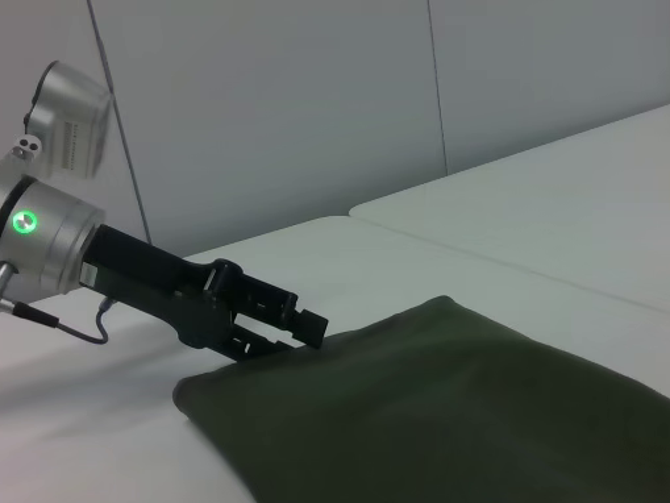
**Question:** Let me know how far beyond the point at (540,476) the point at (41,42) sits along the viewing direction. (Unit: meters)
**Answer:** 0.392 m

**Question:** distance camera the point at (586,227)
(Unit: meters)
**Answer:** 0.718 m

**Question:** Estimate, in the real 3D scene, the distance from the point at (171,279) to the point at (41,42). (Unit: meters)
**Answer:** 0.388 m

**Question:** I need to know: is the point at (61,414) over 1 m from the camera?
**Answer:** No

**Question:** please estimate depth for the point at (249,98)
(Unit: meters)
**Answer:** 0.881 m

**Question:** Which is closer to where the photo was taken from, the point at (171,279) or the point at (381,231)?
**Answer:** The point at (171,279)

